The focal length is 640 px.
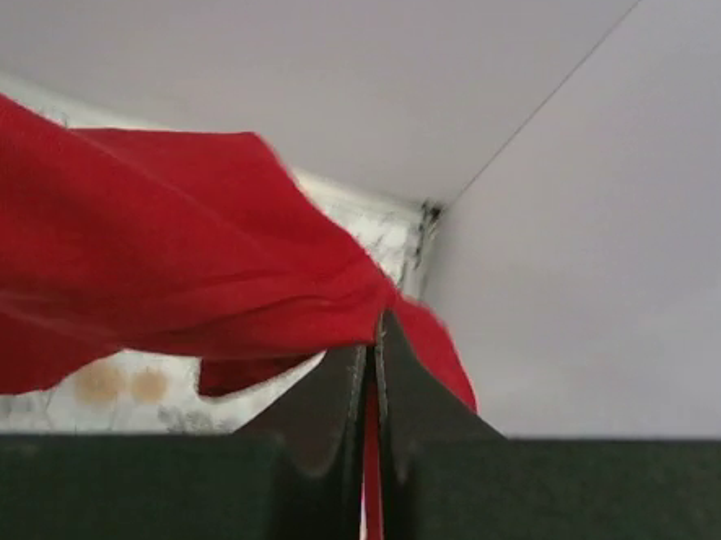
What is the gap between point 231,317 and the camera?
11.8 centimetres

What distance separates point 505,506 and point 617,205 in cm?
40.0

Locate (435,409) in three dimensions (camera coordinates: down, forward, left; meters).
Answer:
(0.019, 0.089, -0.010)

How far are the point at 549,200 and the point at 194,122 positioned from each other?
36.1cm

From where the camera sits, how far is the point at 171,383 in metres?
0.557

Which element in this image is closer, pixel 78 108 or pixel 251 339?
pixel 251 339

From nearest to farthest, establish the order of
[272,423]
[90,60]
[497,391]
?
[272,423], [497,391], [90,60]

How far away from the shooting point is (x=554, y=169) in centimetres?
49.1

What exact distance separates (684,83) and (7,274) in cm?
37.0

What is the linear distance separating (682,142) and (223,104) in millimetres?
414

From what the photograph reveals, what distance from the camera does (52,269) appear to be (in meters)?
0.118

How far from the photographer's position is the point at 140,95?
2.025 ft

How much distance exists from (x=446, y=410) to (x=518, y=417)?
38.2 cm

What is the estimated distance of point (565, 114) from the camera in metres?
0.496

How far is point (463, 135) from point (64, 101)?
0.397 m

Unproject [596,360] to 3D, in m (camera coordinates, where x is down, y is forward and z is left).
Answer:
(0.053, 0.378, -0.140)

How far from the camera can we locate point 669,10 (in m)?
0.393

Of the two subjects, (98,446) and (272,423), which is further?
(272,423)

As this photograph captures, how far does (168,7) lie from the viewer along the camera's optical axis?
1.666 feet

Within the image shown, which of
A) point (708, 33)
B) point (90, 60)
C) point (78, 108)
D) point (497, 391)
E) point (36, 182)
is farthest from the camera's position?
point (78, 108)

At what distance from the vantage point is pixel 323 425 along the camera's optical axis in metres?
0.084

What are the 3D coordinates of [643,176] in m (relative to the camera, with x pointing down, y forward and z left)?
(-0.057, 0.379, -0.171)

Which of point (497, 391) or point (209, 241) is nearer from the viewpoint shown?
point (209, 241)
